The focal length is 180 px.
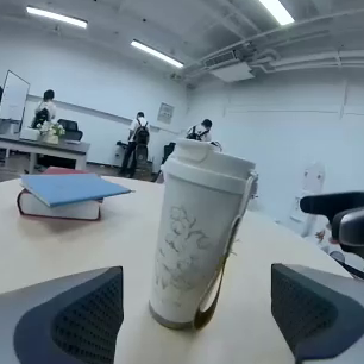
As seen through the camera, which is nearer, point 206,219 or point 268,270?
point 206,219

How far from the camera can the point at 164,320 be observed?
0.572 feet

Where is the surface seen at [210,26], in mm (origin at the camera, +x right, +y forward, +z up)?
(500, 2977, 3198)

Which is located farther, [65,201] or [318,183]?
[318,183]

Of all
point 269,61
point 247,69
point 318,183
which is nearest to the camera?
point 318,183

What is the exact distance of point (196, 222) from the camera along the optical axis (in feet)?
0.47

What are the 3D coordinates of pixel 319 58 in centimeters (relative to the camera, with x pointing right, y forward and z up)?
(208.5, 198.9, 194.2)

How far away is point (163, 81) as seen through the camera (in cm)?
514.5

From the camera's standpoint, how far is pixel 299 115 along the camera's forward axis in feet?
8.97

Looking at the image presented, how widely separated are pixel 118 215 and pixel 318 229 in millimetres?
2949

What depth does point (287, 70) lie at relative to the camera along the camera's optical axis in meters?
2.95

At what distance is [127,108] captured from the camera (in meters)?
4.86

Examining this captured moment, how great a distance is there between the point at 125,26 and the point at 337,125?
15.624 ft

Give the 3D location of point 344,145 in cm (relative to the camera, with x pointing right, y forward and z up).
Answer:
(244.9, 207.7, 56.1)

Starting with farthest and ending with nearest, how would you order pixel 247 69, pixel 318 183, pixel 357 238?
pixel 247 69, pixel 318 183, pixel 357 238

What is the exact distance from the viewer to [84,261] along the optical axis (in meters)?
0.26

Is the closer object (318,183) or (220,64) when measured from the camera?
(318,183)

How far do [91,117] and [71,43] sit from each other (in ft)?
6.53

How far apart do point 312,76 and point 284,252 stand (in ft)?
12.01

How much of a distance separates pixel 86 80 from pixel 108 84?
0.60m

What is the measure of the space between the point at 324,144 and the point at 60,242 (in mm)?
3302

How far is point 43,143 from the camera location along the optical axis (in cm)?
131.2

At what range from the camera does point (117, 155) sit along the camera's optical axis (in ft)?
16.92
